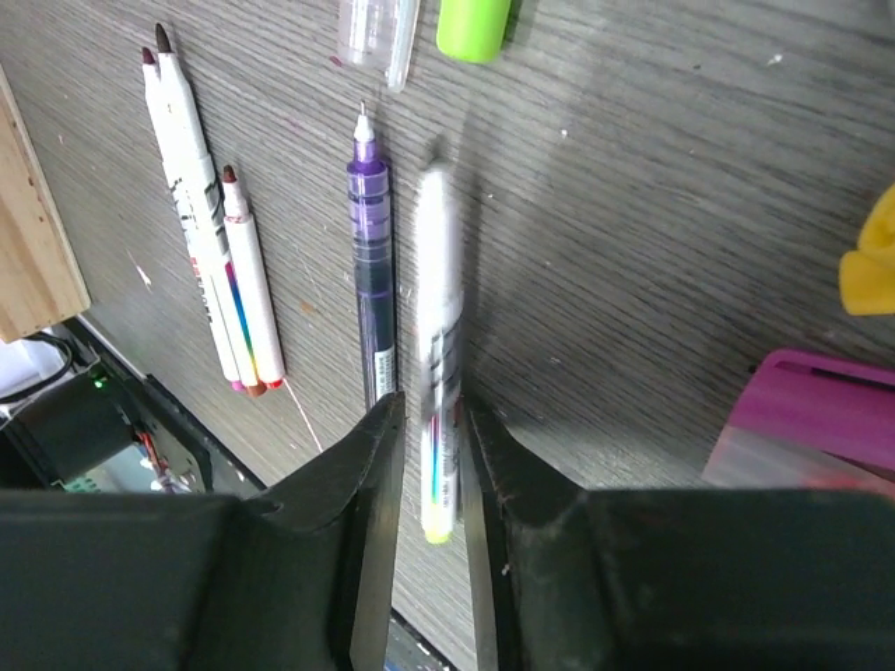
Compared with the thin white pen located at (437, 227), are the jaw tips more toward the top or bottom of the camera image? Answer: Bottom.
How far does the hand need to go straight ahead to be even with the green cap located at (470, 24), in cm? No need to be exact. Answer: 1 cm.
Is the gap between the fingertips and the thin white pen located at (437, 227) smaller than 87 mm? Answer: Yes.
